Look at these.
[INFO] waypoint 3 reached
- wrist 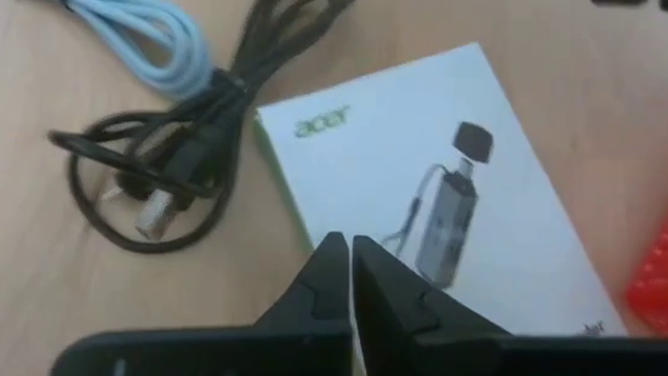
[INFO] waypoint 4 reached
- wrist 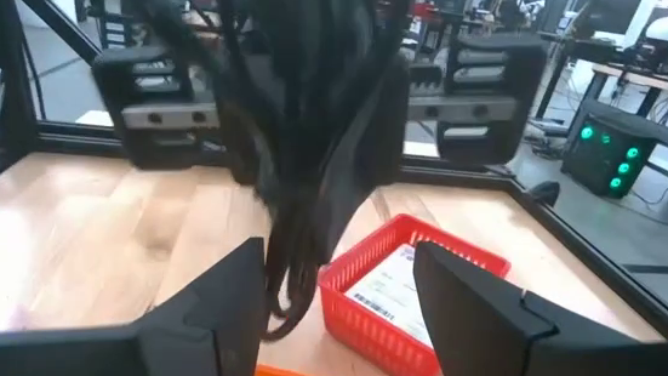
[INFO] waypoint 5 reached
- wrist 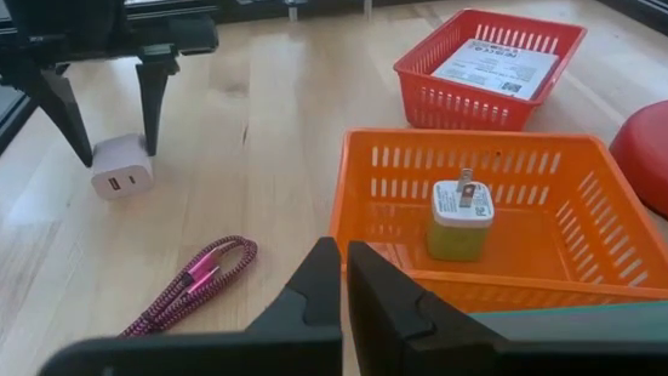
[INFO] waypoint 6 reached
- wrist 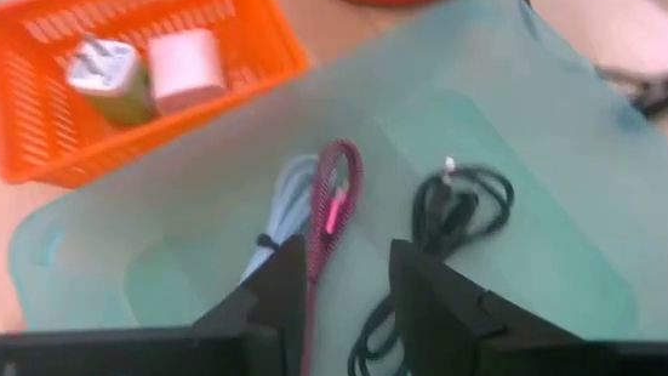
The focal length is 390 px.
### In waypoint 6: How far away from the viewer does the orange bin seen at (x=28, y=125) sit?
0.203 m

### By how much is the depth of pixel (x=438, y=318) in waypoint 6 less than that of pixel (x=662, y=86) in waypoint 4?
3.136 m

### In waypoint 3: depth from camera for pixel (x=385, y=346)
0.073 m

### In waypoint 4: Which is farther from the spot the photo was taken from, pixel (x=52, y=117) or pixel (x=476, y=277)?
pixel (x=52, y=117)

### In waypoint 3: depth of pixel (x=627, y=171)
0.162 m

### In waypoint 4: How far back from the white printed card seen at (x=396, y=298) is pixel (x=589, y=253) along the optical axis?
0.171 m

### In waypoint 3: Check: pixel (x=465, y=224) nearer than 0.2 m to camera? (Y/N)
Y

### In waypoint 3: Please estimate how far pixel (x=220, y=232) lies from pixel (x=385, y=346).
0.077 m

